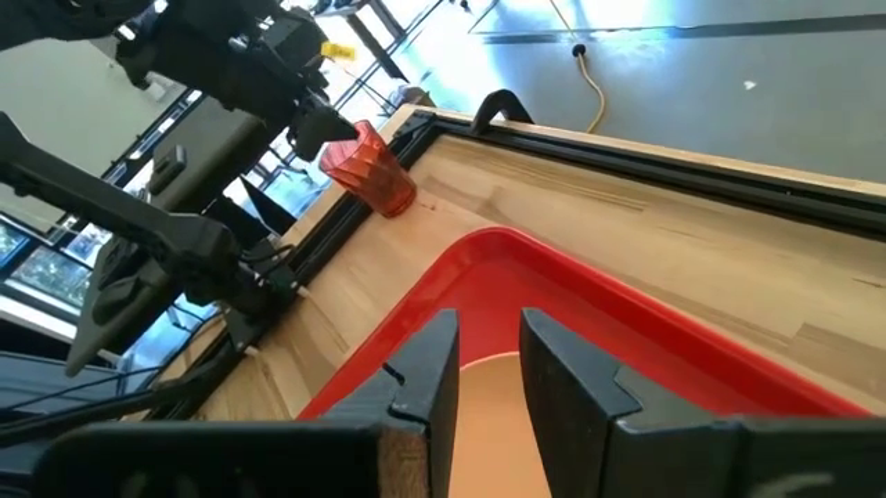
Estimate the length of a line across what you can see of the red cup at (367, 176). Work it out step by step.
Physical size ≈ 7.2 cm
Edge pixels: (351, 190), (394, 155)
Size in the image = √((394 − 351)² + (190 − 155)²) = 55 px
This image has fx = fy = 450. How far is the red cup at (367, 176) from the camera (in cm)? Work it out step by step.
Depth = focal length × physical size / size in the image = 450 × 7.2 / 55 = 58.9 cm
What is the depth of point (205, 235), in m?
0.559
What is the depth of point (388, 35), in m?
3.498
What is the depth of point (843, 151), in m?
1.229
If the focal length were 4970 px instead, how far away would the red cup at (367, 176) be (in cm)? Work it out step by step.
Depth = focal length × physical size / size in the image = 4970 × 7.2 / 55 = 650.6 cm
